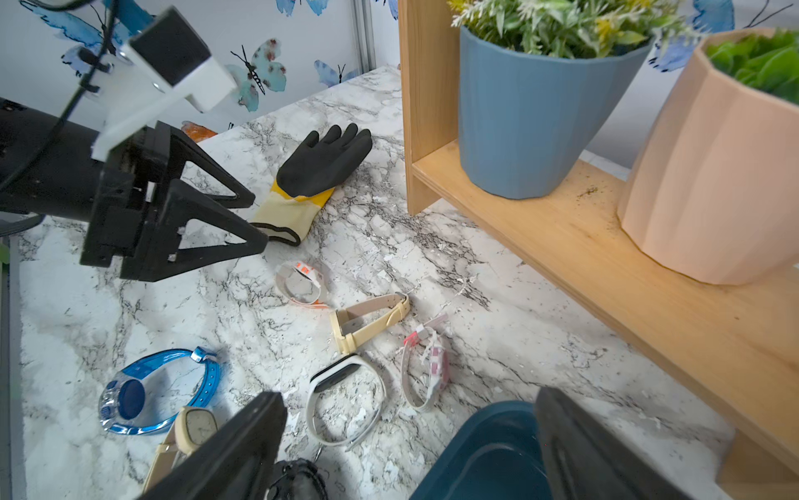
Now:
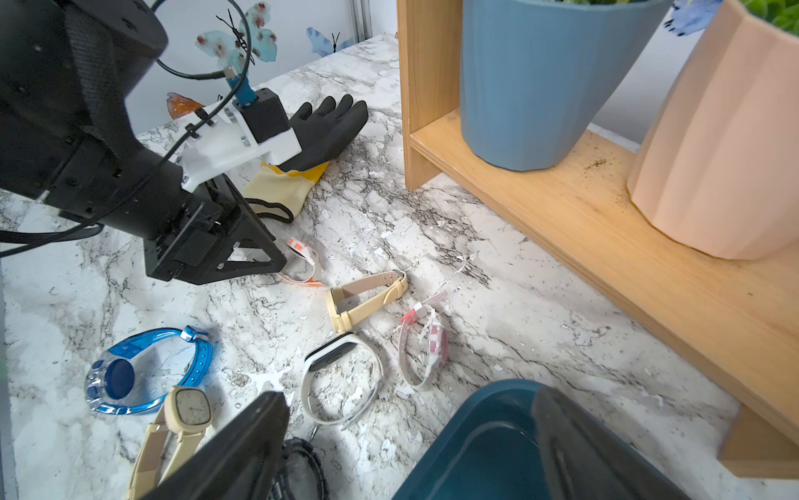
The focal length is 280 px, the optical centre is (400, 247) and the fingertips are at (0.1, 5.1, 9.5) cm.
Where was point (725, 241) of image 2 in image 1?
[710, 268]
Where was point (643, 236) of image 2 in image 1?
[633, 261]
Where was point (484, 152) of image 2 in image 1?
[481, 180]
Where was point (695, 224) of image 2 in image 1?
[681, 251]
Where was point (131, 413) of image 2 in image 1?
[141, 434]
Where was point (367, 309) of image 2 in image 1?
[370, 331]
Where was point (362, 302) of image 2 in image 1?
[366, 323]
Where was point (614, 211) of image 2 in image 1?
[605, 237]
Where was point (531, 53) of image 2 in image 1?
[520, 96]
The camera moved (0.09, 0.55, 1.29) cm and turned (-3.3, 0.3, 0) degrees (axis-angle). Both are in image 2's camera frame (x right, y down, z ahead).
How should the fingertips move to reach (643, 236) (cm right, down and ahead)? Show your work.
Match in image 1: (633, 261)
Lens distortion: small
Without the rotation = (633, 261) rotated by (3.3, -0.3, 0) degrees = (630, 245)
Parallax in x = 630 - 643 = -13 px
Pixels from centre = 630 - 400 = 230 px
Depth = (focal length * move right - pixels from centre * move ahead) / parallax = (280 * 0.09 - 230 * 1.29) / (-13) = (25.2 - 296.7) / (-13) = -271.5 / (-13) = 20.9 cm
Right of the camera = (x - centre x) * depth / focal length = (643 - 400) * 20.9 / 280 = 18.1 cm
Down from the camera = (y - centre y) * depth / focal length = (236 - 247) * 20.9 / 280 = -0.8 cm
Offset = (right, down, depth) - fingertips = (18.1, -0.8, 20.9) - (0.1, 5.1, 9.5) = (18.0, -5.9, 11.4) cm
Between the fingers? no
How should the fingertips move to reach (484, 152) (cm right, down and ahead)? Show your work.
Match in image 1: (481, 180)
Lens distortion: small, but non-square pixels can throw off triangulation
Estimated depth ≈ 25.5 cm
Right of the camera ≈ 7.6 cm
Down from the camera ≈ -8.1 cm
Offset = (right, down, depth) - fingertips = (7.6, -8.1, 25.5) - (0.1, 5.1, 9.5) = (7.5, -13.2, 16.0) cm
Between the fingers? no
